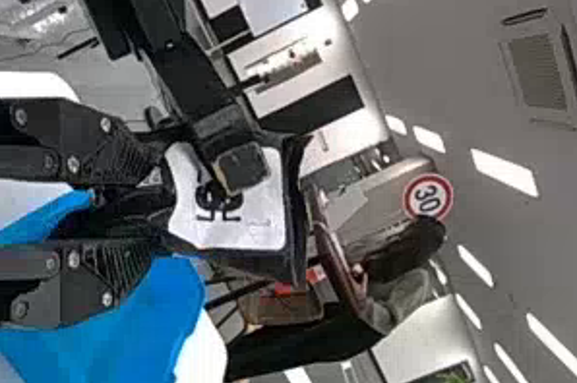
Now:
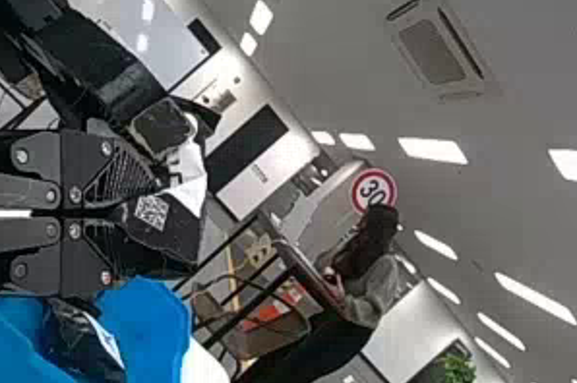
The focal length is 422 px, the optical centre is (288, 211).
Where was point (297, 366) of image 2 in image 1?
[301, 346]
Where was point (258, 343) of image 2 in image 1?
[269, 312]
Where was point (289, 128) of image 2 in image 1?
[365, 105]
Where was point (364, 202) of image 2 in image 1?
[416, 204]
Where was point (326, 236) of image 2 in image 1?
[367, 224]
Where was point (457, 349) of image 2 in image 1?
[463, 370]
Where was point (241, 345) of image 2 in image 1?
[252, 310]
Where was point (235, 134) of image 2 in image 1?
[311, 95]
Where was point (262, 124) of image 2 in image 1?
[339, 93]
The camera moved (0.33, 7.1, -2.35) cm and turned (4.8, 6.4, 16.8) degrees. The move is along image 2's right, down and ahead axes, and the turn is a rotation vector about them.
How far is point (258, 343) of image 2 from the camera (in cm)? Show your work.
Match in image 1: (269, 312)
Lens distortion: small
With the camera's turn undone = (269, 312) rotated by (-4.8, -6.4, -16.8) degrees = (257, 359)
Shift in y = 359 − 343 = 16 px
Pixels from centre = 359 − 211 = 148 px
Depth = (focal length × move down − pixels from centre × move ahead) ÷ shift = (422 × 7.1 − 148 × (-2.35)) ÷ 16 = (2996.2 − (-347.8)) ÷ 16 = 3344 ÷ 16 = 209.0 cm
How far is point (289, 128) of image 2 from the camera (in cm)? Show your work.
Match in image 1: (365, 105)
Lens distortion: small
With the camera's turn undone = (365, 105) rotated by (-4.8, -6.4, -16.8) degrees = (289, 132)
Shift in y = 132 − 128 = 4 px, too small to triangulate
Estimated depth ≈ 688.3 cm
